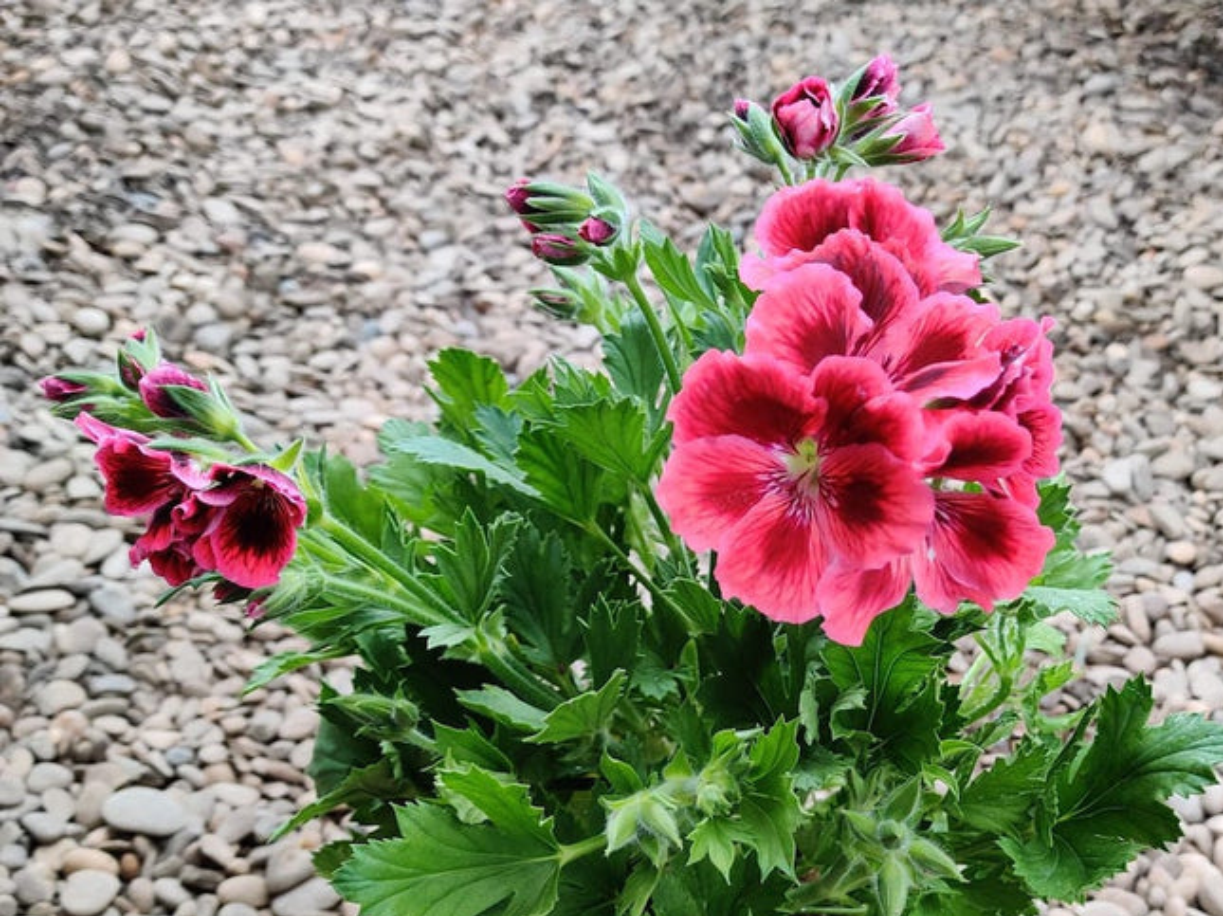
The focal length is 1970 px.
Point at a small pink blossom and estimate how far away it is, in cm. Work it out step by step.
Pixel: (793, 476)
Endpoints: (670, 414), (920, 539)
Size in pixels = sqrt((920 - 670)^2 + (539 - 414)^2) = 280 px
Real size: about 5.7 cm
Distance = focal length * real size / size in pixels = 1970 * 5.7 / 280 = 40.1 cm
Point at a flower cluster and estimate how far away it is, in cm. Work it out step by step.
Pixel: (863, 423)
Endpoints: (859, 640), (863, 181)
Size in pixels = sqrt((863 - 859)^2 + (640 - 181)^2) = 459 px
Real size: about 9.4 cm
Distance = focal length * real size / size in pixels = 1970 * 9.4 / 459 = 40.3 cm
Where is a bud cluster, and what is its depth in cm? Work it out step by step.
Pixel: (839, 124)
Endpoints: (736, 131), (931, 118)
Size in pixels = sqrt((931 - 736)^2 + (131 - 118)^2) = 195 px
Real size: about 4.9 cm
Distance = focal length * real size / size in pixels = 1970 * 4.9 / 195 = 49.5 cm
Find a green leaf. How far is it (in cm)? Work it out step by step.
Pixel: (1117, 793)
Endpoints: (1030, 886), (1193, 715)
Size in pixels = sqrt((1193 - 1030)^2 + (886 - 715)^2) = 236 px
Real size: about 5.9 cm
Distance = focal length * real size / size in pixels = 1970 * 5.9 / 236 = 49.2 cm
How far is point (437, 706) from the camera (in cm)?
53.9
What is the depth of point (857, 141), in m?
0.498
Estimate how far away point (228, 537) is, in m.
0.414
